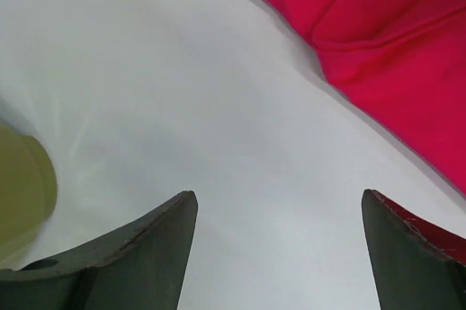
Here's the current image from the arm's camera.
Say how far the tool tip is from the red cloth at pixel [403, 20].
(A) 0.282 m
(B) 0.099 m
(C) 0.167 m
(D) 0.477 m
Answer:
(C) 0.167 m
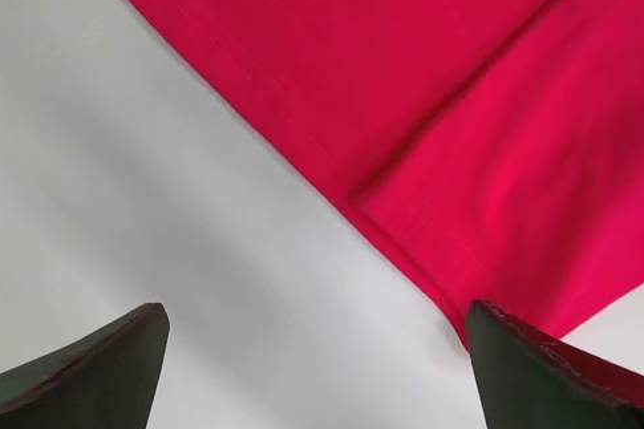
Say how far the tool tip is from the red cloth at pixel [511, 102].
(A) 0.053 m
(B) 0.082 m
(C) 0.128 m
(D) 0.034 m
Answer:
(C) 0.128 m
